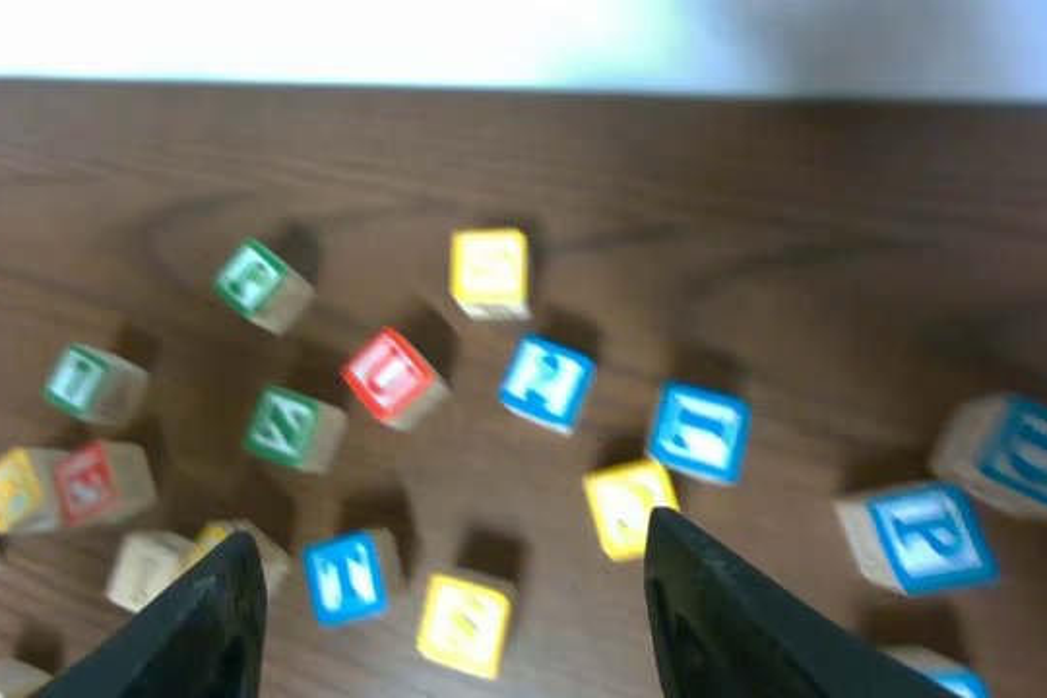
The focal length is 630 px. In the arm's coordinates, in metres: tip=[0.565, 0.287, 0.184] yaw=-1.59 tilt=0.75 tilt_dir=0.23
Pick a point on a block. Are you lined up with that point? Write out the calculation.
Block: at (910, 524)
Where the gripper would land if lowered straight down: (536, 551)
Gap right in the image ≈ 0.130 m
Gap up in the image ≈ 0.009 m
Image right, in the arm's axes = (cos(yaw), sin(yaw)) = (cos(-1.59), sin(-1.59)) = (-0.019, -1.000)
Image up, in the arm's axes = (-sin(yaw), cos(yaw)) = (1.000, -0.019)
Move = gap right × image right + gap up × image up = 0.130 × (-0.019, -1.000) + 0.009 × (1.000, -0.019) = (0.007, -0.130) m
Target = tip + move = (0.565, 0.287) + (0.007, -0.130) = (0.572, 0.157) m
Length of the move = √(0.007² + (-0.130)²) = 0.130 m
Lined up (within 0.02 m)? 0.130 ≥ 0.02, so no
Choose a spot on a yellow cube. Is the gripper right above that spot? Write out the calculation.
Yellow cube: at (629, 487)
Where the gripper would land if lowered straight down: (536, 551)
Gap right in the image ≈ 0.039 m
Gap up in the image ≈ 0.024 m
Image right, in the arm's axes = (cos(yaw), sin(yaw)) = (cos(-1.59), sin(-1.59)) = (-0.019, -1.000)
Image up, in the arm's axes = (-sin(yaw), cos(yaw)) = (1.000, -0.019)
Move = gap right × image right + gap up × image up = 0.039 × (-0.019, -1.000) + 0.024 × (1.000, -0.019) = (0.023, -0.039) m
Target = tip + move = (0.565, 0.287) + (0.023, -0.039) = (0.588, 0.248) m
Length of the move = √(0.023² + (-0.039)²) = 0.045 m
Lined up (within 0.02 m)? 0.045 ≥ 0.02, so no
